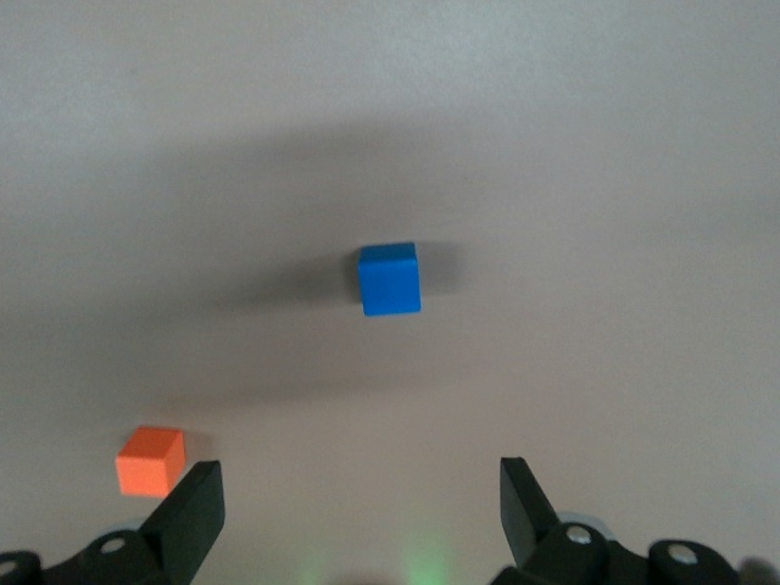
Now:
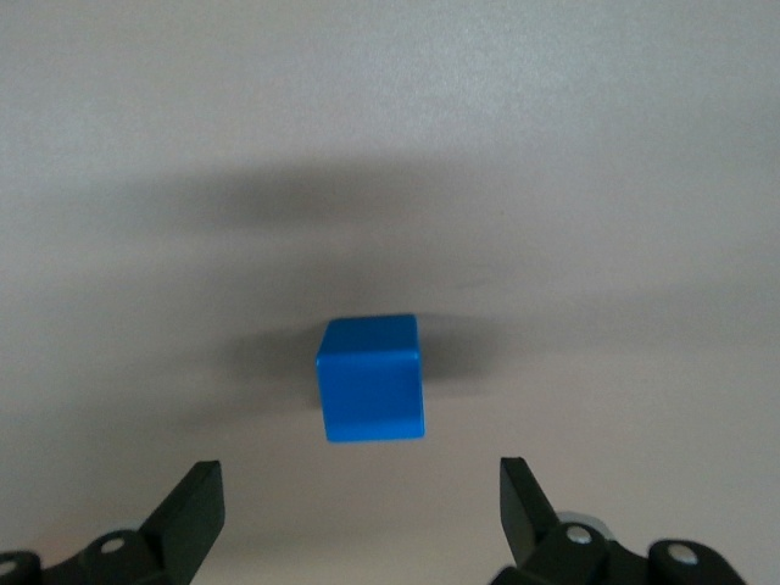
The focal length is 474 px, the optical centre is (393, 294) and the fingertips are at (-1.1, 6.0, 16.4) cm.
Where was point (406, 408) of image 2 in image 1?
[411, 294]
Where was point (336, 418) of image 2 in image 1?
[370, 301]
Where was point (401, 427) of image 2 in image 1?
[407, 306]
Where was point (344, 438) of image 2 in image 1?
[374, 313]
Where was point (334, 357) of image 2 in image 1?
[367, 265]
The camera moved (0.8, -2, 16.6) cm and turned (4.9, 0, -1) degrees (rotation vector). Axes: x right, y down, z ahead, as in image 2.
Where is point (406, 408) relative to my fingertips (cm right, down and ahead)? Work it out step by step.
In image 1: (411, 294)
Lens distortion: small
With the camera's turn undone = (411, 294) rotated by (-4.9, 0, 1) degrees = (411, 335)
Parallax in y = 335 - 408 = -73 px
Pixels from centre = 335 - 294 = 41 px
Depth = (focal length * move down - pixels from centre * move ahead) / parallax = (474 * (-2) - 41 * 16.6) / (-73) = (-948 - 680.6) / (-73) = -1628.6 / (-73) = 22.3 cm
Right of the camera = (x - centre x) * depth / focal length = (406 - 393) * 22.3 / 474 = 0.6 cm
Down from the camera = (y - centre y) * depth / focal length = (408 - 294) * 22.3 / 474 = 5.4 cm
Offset = (right, down, depth) - fingertips = (0.6, 5.4, 22.3) - (-1.1, 6.0, 16.4) = (1.7, -0.6, 5.9) cm
If I closed now, would that point be between the fingertips? no
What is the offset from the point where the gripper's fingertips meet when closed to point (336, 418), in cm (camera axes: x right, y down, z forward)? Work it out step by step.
In image 1: (370, 301)
Lens distortion: small
With the camera's turn undone = (370, 301) rotated by (-4.9, 0, 1) degrees = (369, 341)
Parallax in y = 341 - 418 = -77 px
Pixels from centre = 341 - 294 = 47 px
Depth = (focal length * move down - pixels from centre * move ahead) / parallax = (474 * (-2) - 47 * 16.6) / (-77) = (-948 - 780.2) / (-77) = -1728.2 / (-77) = 22.4 cm
Right of the camera = (x - centre x) * depth / focal length = (336 - 393) * 22.4 / 474 = -2.7 cm
Down from the camera = (y - centre y) * depth / focal length = (418 - 294) * 22.4 / 474 = 5.9 cm
Offset = (right, down, depth) - fingertips = (-2.7, 5.9, 22.4) - (-1.1, 6.0, 16.4) = (-1.6, -0.1, 6.0) cm
If I closed now, would that point be between the fingertips? no
